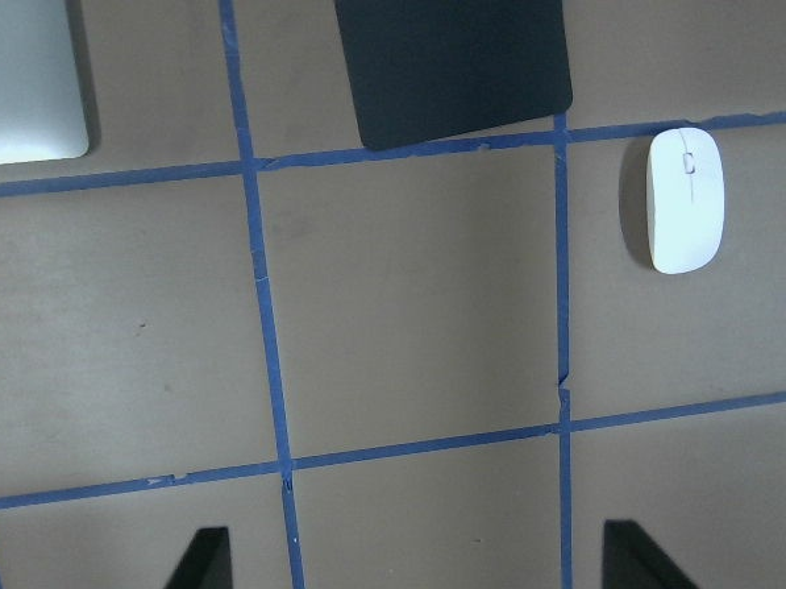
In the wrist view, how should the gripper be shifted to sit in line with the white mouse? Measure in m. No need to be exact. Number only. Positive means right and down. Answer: (0.23, -0.13)
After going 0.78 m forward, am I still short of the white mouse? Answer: No.
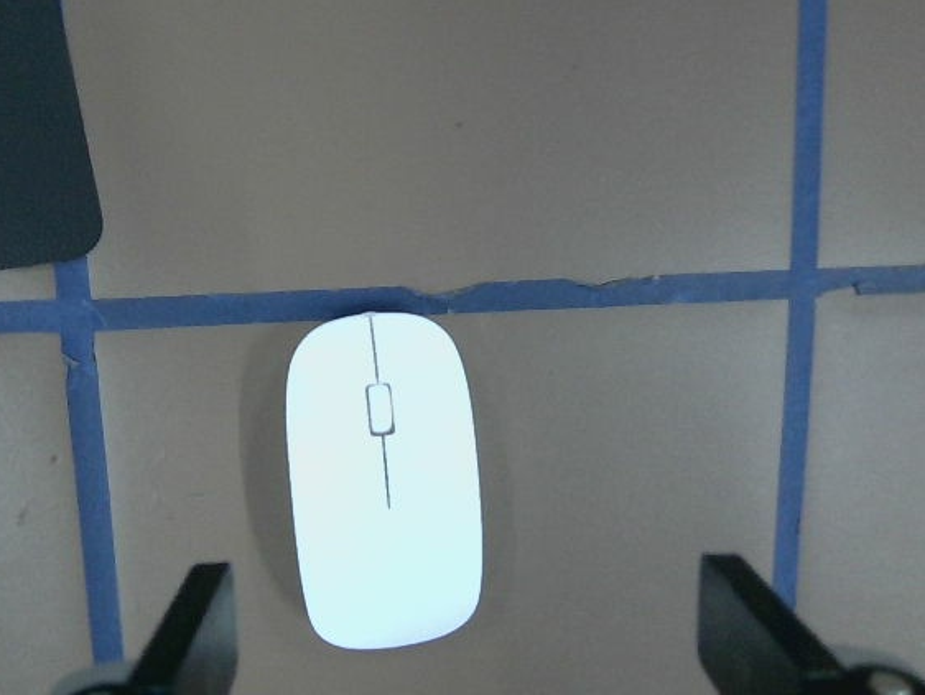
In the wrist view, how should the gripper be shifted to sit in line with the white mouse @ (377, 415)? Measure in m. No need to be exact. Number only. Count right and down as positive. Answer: (-0.02, -0.01)
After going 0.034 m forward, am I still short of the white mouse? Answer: Yes.
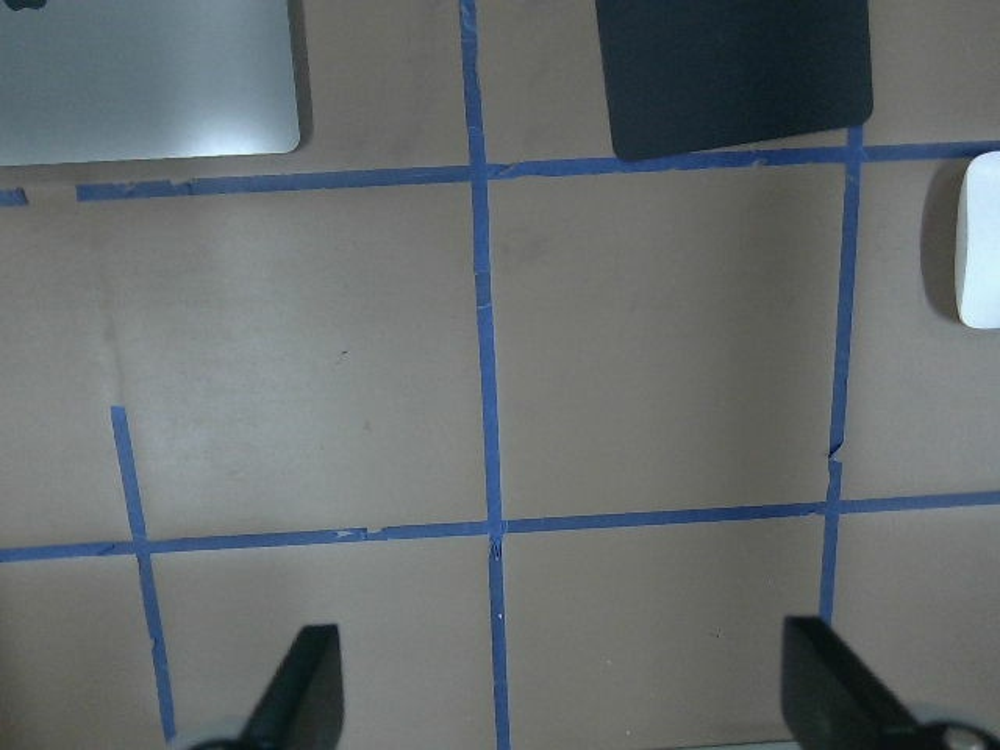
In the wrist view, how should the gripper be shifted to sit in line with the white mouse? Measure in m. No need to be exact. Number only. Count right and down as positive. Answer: (0.28, -0.11)
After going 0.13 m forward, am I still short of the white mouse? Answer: Yes.
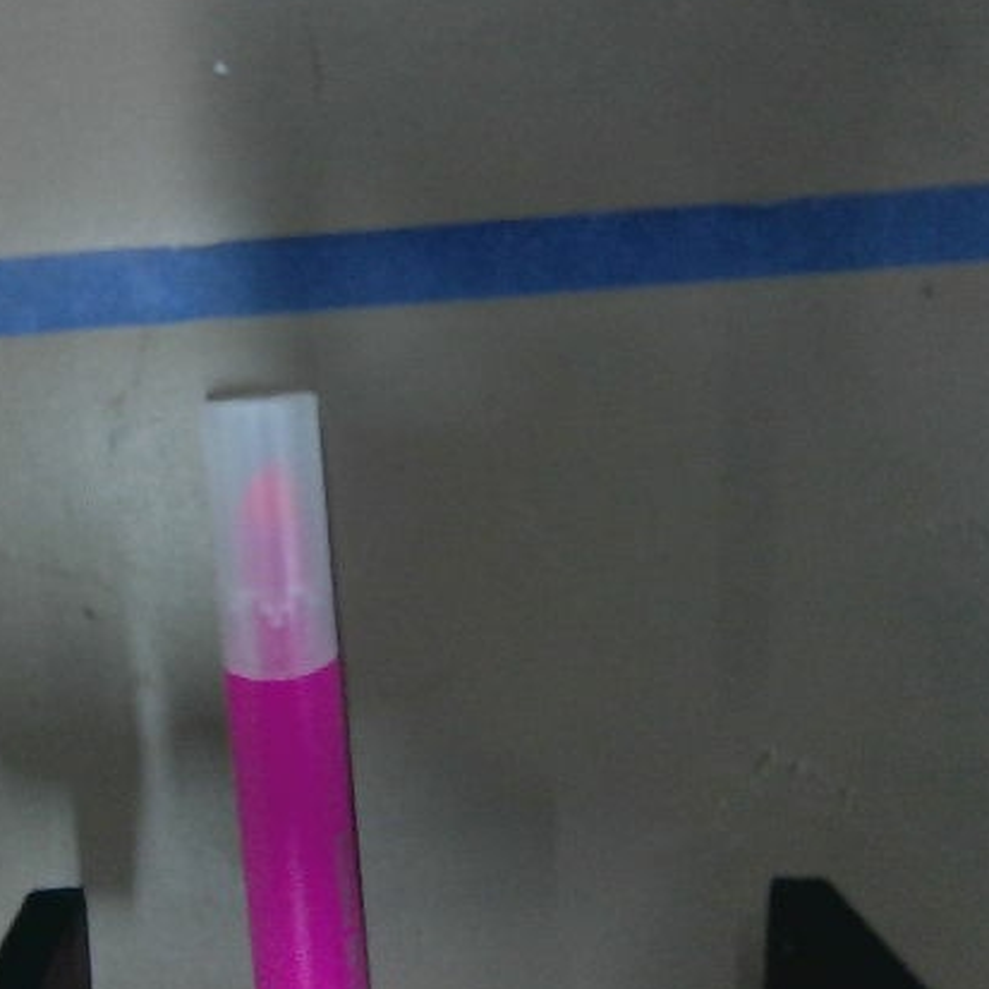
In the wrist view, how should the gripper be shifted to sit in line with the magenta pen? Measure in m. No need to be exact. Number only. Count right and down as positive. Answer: (-0.02, -0.03)
